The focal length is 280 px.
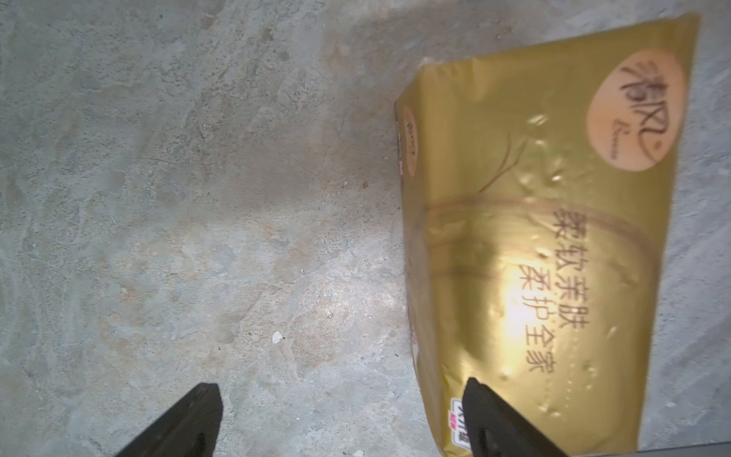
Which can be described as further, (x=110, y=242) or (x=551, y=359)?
(x=110, y=242)

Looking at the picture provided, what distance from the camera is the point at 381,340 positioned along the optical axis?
0.19 metres

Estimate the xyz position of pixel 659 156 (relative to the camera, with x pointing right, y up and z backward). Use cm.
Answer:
(8.4, 2.0, -8.8)

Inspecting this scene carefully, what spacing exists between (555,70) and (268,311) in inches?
7.18

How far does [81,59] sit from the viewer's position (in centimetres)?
14.9

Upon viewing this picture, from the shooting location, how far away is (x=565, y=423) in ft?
0.37

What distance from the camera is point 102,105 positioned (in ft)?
0.51

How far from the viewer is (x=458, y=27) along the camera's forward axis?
0.480 ft

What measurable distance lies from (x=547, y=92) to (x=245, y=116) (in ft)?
0.47

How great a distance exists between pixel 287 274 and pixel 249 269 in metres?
0.03

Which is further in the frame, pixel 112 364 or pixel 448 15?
pixel 112 364

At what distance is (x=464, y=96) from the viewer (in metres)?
0.09

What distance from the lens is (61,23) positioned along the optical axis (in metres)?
0.14

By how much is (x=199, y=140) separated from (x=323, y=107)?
76 millimetres

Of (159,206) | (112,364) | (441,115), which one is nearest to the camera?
(441,115)

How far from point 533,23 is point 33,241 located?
32.8 cm

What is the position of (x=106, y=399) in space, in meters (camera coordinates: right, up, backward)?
(-0.203, -0.125, -0.202)

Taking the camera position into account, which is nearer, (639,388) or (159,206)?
(639,388)

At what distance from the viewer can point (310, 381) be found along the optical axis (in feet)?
0.64

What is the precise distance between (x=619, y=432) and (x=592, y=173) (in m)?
0.10

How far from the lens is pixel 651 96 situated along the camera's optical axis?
0.08 metres

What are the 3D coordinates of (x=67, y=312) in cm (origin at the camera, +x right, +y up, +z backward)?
(-21.6, -5.6, -18.6)

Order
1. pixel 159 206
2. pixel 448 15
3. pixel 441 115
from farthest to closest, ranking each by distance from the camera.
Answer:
pixel 159 206 > pixel 448 15 > pixel 441 115
